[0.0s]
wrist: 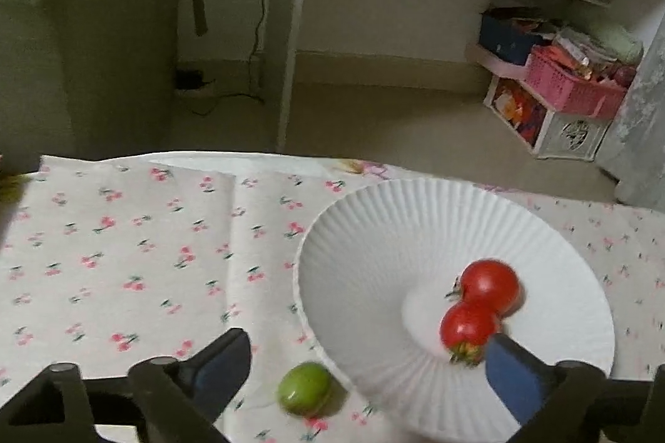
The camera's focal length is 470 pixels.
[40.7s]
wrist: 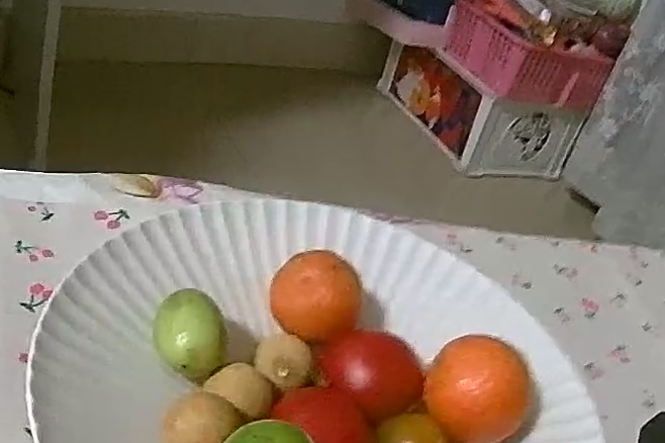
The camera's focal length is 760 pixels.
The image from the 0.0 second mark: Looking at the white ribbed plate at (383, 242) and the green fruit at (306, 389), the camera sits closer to the green fruit.
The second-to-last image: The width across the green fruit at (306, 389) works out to 28mm.
